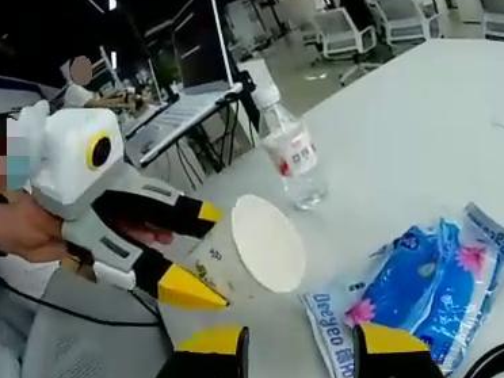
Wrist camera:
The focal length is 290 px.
With the cup as reference, camera depth of the bottle: farther.
The cup is the target; the vertical direction the bottle needs to travel in the image is down.
